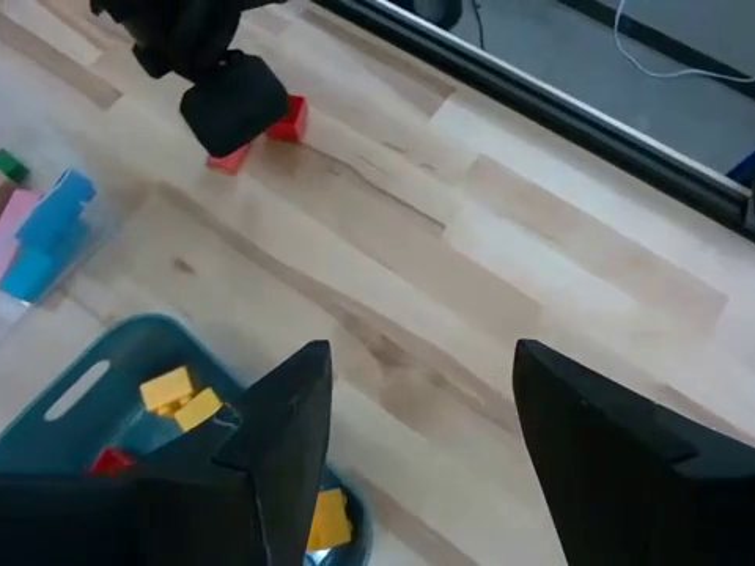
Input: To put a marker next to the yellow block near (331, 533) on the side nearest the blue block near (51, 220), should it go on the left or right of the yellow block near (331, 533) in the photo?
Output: left
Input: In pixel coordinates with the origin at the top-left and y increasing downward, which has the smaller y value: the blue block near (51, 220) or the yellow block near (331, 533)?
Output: the blue block
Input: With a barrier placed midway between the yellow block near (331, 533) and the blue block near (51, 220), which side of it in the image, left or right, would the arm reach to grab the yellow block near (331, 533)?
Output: right
